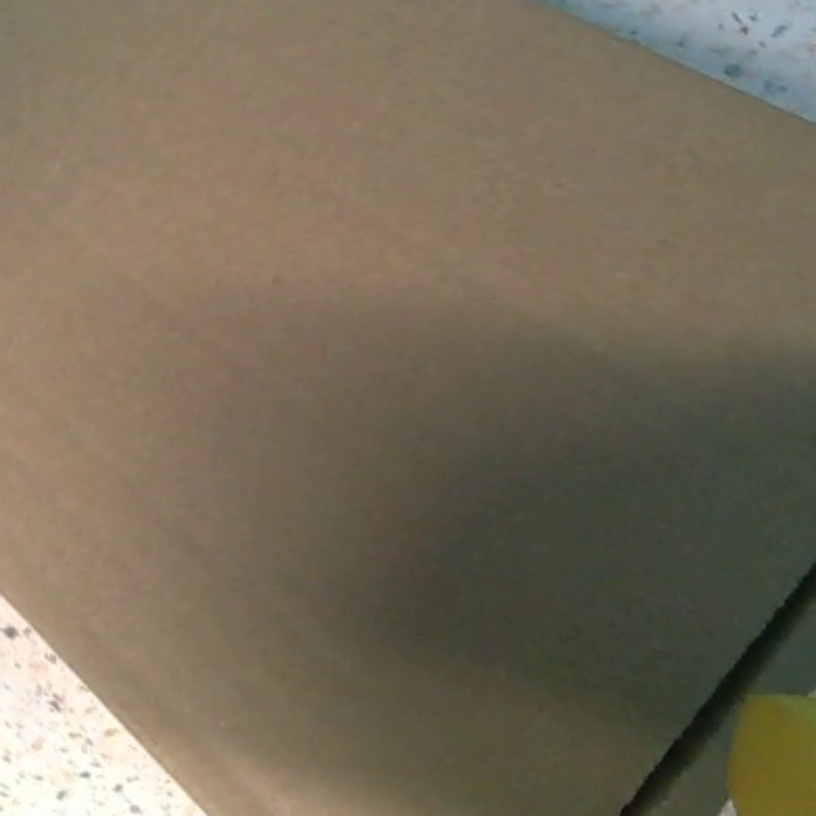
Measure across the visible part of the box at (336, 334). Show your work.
Real size ≈ 15.9 cm
Edges: (72, 665), (584, 25)
Size in pixels = √((584 − 72)² + (665 − 25)²) = 820 px
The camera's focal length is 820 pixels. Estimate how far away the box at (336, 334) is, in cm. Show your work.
Depth = focal length × real size / size in pixels = 820 × 15.9 / 820 = 15.9 cm
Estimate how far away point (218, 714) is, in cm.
14.7
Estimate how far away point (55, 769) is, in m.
0.208
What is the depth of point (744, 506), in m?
0.129
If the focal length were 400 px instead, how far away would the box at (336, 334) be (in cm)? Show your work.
Depth = focal length × real size / size in pixels = 400 × 15.9 / 820 = 7.8 cm
